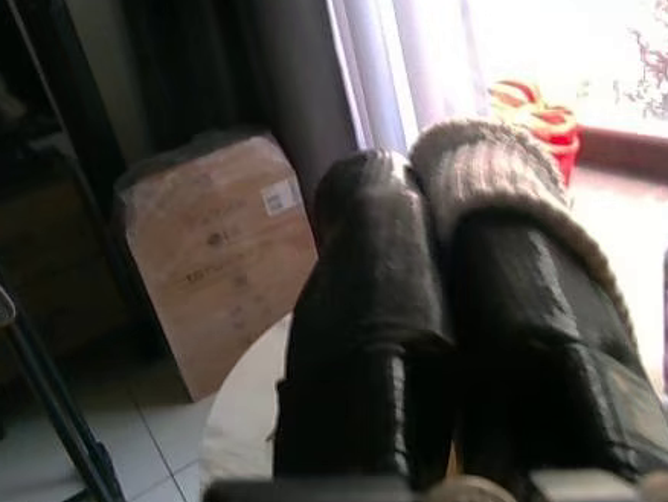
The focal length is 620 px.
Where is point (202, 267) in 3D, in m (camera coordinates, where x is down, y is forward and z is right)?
(0.033, 1.259, -0.267)

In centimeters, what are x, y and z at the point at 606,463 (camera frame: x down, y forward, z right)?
(2.4, 7.1, 3.1)

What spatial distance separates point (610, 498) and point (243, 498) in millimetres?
35

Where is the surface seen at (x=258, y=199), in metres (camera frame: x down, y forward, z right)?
(-0.107, 1.265, -0.154)

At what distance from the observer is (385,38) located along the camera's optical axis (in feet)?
3.738

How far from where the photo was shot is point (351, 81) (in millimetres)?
1241

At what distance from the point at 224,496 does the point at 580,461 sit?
0.138ft

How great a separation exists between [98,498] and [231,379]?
1.375 ft

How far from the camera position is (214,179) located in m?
1.208

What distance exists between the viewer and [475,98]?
1.112 meters

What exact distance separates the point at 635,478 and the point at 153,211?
1.174 meters

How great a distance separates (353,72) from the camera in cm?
122.6

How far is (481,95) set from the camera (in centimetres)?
111.1

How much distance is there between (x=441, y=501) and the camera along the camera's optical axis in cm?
6.1

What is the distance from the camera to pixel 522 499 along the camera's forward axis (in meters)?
0.062

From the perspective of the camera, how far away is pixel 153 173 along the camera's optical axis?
1.173 m
